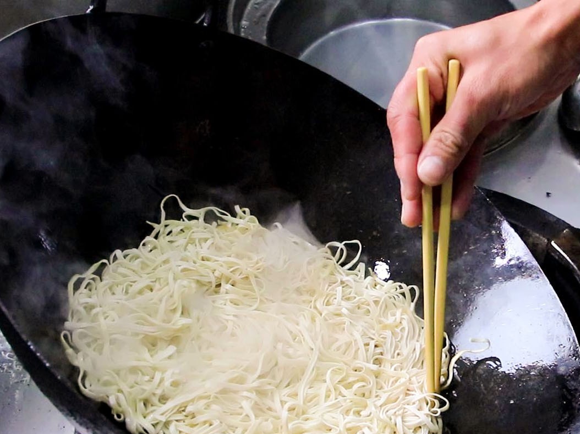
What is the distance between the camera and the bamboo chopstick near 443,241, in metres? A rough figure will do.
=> 0.60
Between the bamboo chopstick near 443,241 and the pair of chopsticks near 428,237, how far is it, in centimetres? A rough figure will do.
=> 1
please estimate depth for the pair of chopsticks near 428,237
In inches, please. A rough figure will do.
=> 24
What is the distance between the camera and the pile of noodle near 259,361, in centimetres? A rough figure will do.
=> 63
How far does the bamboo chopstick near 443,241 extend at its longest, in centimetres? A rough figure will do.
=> 21
